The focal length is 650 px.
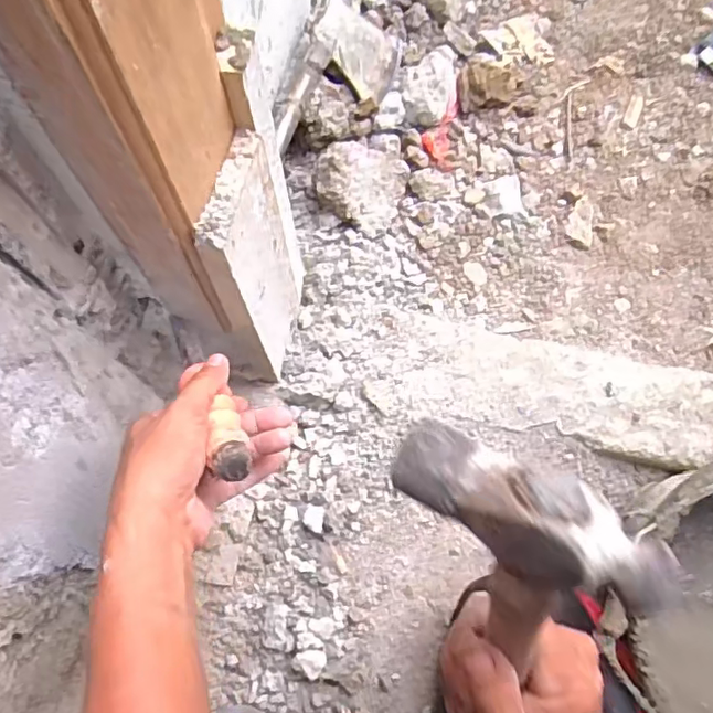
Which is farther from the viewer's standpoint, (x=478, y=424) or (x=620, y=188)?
(x=620, y=188)

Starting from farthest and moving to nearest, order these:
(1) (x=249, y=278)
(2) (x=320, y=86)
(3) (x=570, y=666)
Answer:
1. (2) (x=320, y=86)
2. (1) (x=249, y=278)
3. (3) (x=570, y=666)

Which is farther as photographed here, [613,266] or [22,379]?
[613,266]

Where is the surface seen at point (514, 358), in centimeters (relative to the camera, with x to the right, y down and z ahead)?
(17.1, 0.2, 70.5)

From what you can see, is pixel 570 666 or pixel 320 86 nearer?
pixel 570 666

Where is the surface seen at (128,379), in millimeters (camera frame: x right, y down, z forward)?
(-194, 19, 556)

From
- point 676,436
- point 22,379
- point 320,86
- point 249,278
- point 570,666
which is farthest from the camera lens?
point 320,86

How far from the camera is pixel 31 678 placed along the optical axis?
1.629ft

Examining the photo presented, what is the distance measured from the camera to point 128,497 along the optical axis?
0.374 meters

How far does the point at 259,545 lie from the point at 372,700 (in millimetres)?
185

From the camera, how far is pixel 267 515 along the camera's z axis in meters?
0.660

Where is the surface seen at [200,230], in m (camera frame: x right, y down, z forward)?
(-0.099, -0.080, 0.414)

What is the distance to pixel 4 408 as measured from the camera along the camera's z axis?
38.9 centimetres

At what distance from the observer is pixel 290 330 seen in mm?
695

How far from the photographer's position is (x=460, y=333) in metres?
0.718

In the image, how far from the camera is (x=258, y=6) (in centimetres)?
63.5

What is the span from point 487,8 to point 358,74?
257 mm

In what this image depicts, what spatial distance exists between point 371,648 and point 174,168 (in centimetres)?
49.4

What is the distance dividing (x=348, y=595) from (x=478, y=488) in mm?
466

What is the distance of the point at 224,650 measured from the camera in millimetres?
639

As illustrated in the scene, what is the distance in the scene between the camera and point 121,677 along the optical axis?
0.316 meters

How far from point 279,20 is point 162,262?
0.392 meters

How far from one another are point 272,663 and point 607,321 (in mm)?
513
